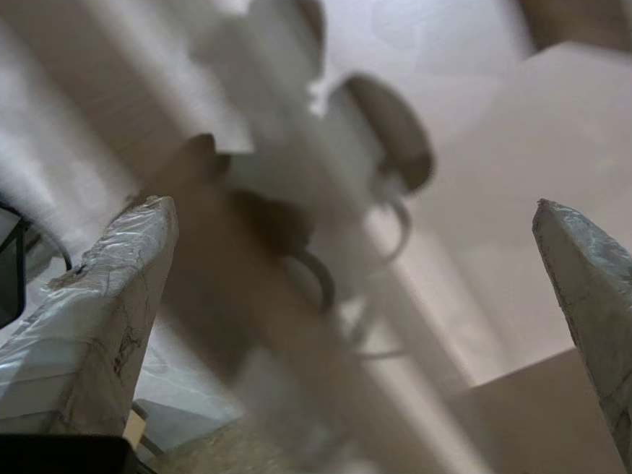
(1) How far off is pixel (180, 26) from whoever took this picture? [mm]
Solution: approx. 305 millimeters
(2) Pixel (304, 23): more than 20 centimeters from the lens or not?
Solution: yep
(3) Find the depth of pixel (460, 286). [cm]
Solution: approx. 38 centimeters
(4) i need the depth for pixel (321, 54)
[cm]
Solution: approx. 31 centimeters
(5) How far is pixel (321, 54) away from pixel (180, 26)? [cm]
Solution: approx. 9 centimeters
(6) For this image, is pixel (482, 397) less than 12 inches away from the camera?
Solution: nope
